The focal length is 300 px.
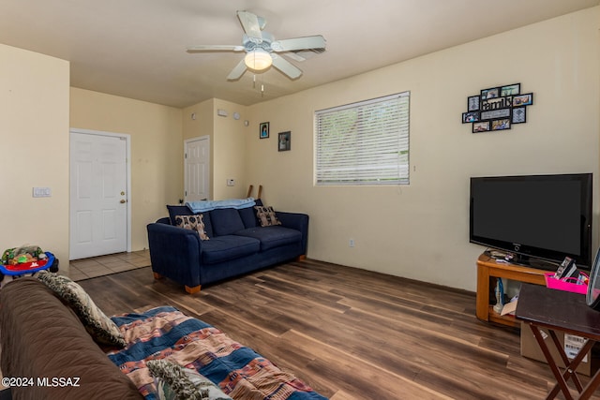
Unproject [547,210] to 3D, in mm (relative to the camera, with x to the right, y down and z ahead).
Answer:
(2014, 84, 2408)

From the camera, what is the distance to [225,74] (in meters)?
4.00

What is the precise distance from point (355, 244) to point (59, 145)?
3947mm

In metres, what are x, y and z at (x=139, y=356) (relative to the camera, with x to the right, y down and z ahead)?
(-0.70, 0.68, 1.30)

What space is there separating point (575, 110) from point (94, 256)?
6.42 meters

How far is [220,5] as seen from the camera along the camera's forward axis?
97.6 inches

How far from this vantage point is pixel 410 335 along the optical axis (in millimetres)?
2303

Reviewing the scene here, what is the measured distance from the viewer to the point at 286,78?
4125 mm

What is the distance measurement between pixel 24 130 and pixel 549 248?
534 cm

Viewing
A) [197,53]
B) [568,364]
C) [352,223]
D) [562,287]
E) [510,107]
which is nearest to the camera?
[568,364]

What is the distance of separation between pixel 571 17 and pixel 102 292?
527cm

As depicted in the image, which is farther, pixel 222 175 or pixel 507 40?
pixel 222 175

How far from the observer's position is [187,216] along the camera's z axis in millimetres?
3797

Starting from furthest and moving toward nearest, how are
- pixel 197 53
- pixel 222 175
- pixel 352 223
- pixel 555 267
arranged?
pixel 222 175 → pixel 352 223 → pixel 197 53 → pixel 555 267

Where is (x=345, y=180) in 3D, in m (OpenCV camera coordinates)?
(0.66, -0.28, 4.27)

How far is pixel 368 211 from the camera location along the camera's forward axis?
13.1 feet

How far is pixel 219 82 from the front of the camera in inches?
170

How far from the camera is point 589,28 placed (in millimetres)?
2518

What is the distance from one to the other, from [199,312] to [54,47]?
3.30 m

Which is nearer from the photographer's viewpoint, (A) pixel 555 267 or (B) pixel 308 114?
(A) pixel 555 267

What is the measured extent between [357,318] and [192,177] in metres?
4.19

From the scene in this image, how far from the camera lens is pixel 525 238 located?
2.53 meters

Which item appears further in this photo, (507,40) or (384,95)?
(384,95)
